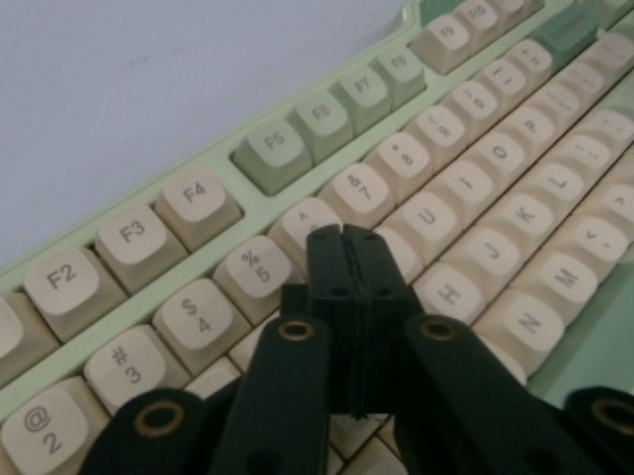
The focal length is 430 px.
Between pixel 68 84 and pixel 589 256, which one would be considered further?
pixel 68 84

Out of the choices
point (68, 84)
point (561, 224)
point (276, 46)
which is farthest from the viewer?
point (276, 46)

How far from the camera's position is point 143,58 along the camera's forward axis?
0.642ft

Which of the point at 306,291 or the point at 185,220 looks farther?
the point at 185,220

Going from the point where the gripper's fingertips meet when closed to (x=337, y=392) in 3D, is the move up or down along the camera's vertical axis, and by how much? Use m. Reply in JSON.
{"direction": "down", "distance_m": 0.020}

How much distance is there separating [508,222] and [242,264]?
0.256 ft

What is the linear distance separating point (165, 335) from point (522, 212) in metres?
0.11

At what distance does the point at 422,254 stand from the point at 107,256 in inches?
3.23

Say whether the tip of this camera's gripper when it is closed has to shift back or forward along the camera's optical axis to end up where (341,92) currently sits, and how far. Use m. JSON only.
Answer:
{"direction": "forward", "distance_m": 0.025}

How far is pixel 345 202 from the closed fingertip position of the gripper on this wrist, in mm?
19

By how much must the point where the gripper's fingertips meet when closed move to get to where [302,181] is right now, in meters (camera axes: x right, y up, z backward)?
(-0.008, 0.024, -0.015)

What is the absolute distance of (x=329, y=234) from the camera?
0.10 metres

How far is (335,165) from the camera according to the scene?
0.13m

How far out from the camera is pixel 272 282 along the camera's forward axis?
10.6cm

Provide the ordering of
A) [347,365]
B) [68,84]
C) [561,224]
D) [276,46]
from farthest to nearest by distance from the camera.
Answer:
1. [276,46]
2. [68,84]
3. [561,224]
4. [347,365]

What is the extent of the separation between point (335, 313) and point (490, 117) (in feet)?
0.35

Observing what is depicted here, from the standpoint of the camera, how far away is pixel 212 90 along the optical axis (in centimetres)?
18.9

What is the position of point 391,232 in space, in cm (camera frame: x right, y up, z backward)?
(2.0, 0.1, -12.0)

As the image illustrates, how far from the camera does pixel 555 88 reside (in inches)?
6.31

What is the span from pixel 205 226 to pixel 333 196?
1.42 inches

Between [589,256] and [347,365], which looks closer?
[347,365]

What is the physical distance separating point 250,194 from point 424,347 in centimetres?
7.5

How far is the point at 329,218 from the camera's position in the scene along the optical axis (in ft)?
0.38

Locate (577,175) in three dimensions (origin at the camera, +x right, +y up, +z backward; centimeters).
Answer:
(8.3, 2.0, -14.0)

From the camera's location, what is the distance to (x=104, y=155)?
0.540ft

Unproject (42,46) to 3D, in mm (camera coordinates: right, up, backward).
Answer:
(-129, 90, -195)

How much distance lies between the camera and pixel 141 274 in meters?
0.10
